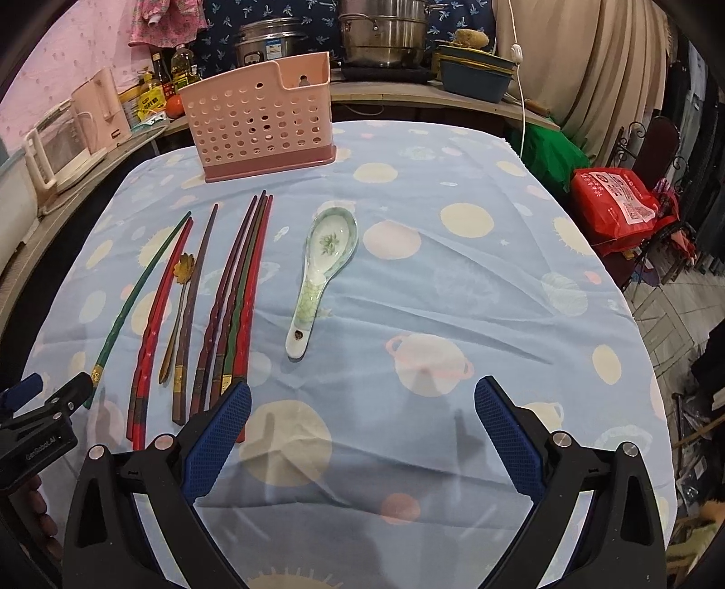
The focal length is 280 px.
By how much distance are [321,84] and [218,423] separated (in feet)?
1.062

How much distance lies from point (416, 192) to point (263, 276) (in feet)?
0.573

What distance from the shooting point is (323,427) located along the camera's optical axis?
13.9 cm

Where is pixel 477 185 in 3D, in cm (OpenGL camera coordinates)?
(13.0, 13.8, -28.5)

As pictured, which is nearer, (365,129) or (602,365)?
(602,365)

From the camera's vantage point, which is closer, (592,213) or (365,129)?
(365,129)

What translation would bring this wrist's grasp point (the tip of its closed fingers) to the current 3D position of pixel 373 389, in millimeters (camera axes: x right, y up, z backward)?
(4, -11, -23)

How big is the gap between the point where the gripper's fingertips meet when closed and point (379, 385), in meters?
0.027

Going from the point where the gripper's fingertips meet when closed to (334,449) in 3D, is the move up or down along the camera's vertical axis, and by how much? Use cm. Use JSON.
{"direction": "down", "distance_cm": 3.9}

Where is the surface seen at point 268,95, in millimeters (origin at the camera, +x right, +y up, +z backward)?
(-106, 233, -235)

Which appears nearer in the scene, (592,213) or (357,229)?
(357,229)

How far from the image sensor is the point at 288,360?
6.45 inches

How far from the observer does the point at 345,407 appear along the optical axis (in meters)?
0.146

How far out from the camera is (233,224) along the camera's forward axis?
25.0 cm

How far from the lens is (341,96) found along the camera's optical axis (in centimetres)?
50.7

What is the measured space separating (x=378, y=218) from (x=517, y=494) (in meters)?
0.236

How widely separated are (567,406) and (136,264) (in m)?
0.400

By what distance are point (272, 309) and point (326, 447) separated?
0.100 m

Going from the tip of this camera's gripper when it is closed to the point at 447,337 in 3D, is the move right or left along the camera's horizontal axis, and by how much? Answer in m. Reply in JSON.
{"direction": "right", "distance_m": 0.051}

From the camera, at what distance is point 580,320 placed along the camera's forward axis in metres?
0.175

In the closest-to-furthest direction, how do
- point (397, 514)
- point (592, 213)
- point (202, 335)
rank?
point (397, 514)
point (202, 335)
point (592, 213)

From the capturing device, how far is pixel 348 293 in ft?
0.635

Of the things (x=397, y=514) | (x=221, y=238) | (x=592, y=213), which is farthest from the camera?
(x=592, y=213)

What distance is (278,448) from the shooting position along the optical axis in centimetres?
13.1

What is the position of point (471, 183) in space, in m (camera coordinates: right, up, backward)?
(0.123, 0.140, -0.287)

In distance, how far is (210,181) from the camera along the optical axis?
1.040 feet

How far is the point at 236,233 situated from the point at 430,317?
0.627ft
